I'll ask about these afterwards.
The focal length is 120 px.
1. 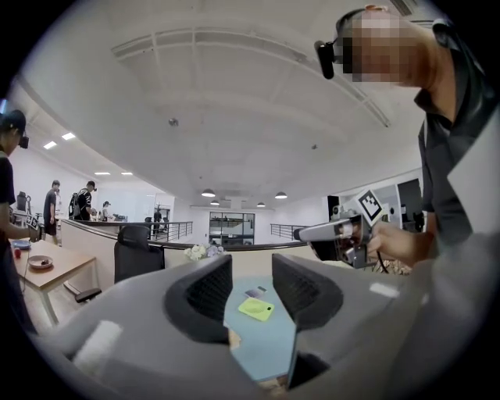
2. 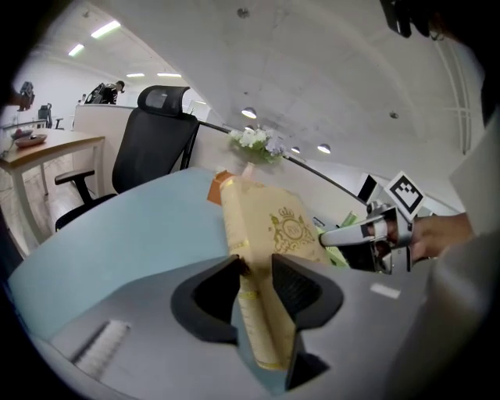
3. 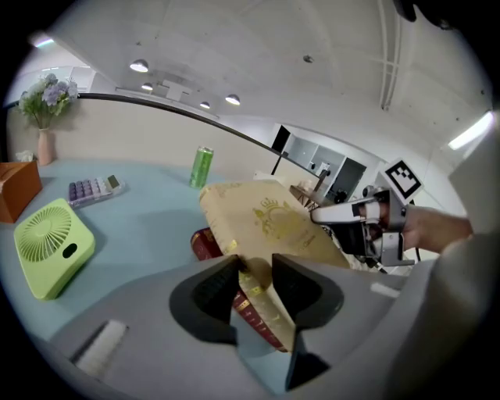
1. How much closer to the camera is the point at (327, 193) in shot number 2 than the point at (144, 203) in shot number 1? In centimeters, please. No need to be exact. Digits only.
327
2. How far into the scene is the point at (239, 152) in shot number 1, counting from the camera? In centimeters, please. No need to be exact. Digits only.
352
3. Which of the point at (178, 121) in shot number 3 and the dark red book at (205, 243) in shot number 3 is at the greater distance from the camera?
point at (178, 121) in shot number 3
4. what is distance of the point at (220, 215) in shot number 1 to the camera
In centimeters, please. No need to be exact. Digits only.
770
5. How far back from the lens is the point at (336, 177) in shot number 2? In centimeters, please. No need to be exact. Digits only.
456
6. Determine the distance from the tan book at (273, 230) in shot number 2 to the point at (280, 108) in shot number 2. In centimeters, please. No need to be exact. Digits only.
525
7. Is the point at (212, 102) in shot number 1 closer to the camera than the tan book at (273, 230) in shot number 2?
Nope
